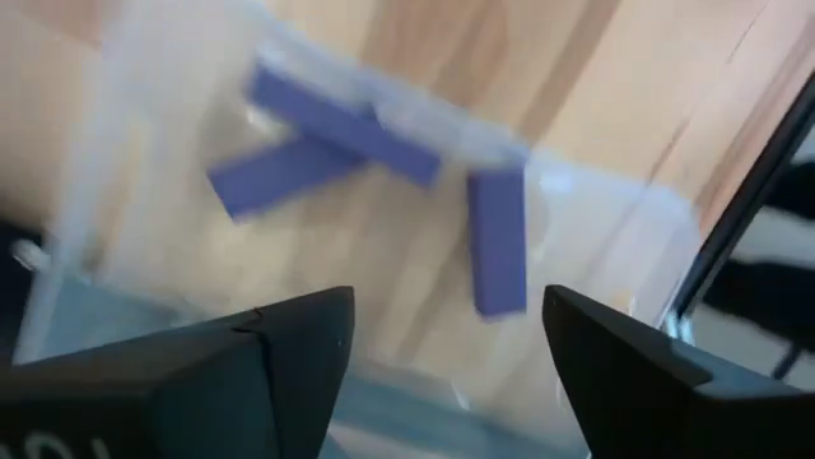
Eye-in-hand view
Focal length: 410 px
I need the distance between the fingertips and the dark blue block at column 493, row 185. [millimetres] 103 millimeters
